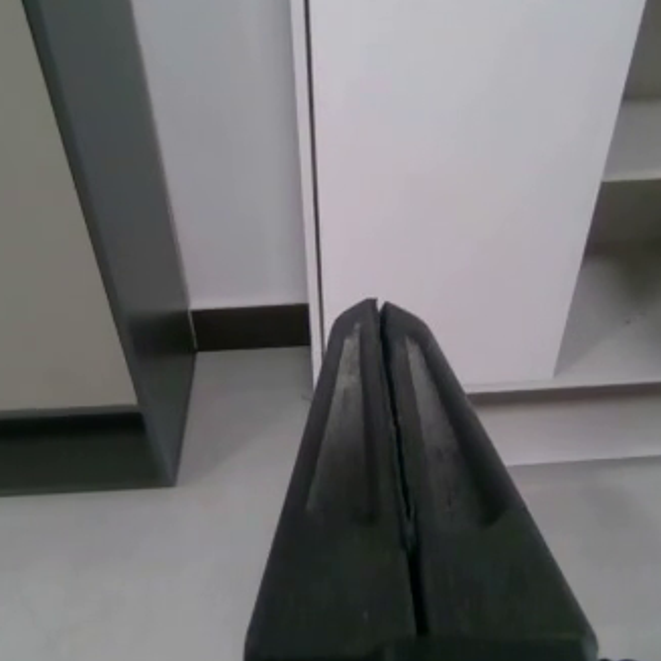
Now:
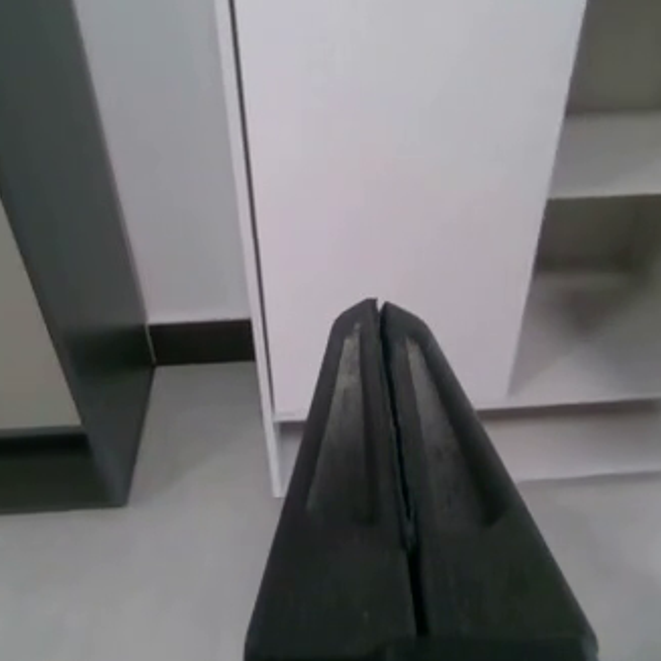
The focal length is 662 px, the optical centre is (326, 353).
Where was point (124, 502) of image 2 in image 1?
[173, 482]
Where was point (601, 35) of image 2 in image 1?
[646, 20]
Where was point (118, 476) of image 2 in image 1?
[168, 456]
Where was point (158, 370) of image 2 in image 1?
[199, 356]
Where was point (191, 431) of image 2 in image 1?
[235, 414]
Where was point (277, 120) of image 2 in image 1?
[342, 104]
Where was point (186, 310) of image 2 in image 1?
[232, 296]
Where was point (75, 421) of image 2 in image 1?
[132, 401]
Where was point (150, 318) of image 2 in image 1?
[193, 304]
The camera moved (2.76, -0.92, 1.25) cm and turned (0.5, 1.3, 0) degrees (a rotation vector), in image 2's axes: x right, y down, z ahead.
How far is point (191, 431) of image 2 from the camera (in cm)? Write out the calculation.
In image 1: (235, 414)
Lens distortion: small
With the camera's turn undone = (235, 414) rotated by (-0.5, -1.3, 0) degrees = (220, 420)
Disparity in x = 220 − 191 = 29 px
Pixels from centre = 220 − 326 = -106 px
Depth = (focal length × move right − pixels from centre × move ahead) / disparity = (662 × 2.76 − (-106) × 1.25) / 29 = (1827.12 − (-132.5)) / 29 = 1959.62 / 29 = 67.6 cm
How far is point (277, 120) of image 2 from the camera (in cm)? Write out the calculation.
In image 1: (342, 104)
Lens distortion: small
With the camera's turn undone = (342, 104) rotated by (-0.5, -1.3, 0) degrees = (327, 111)
Disparity in x = 327 − 277 = 50 px
Pixels from centre = 327 − 326 = 1 px
Depth = (focal length × move right − pixels from centre × move ahead) / disparity = (662 × 2.76 − 1 × 1.25) / 50 = (1827.12 − 1.25) / 50 = 1825.87 / 50 = 36.5 cm
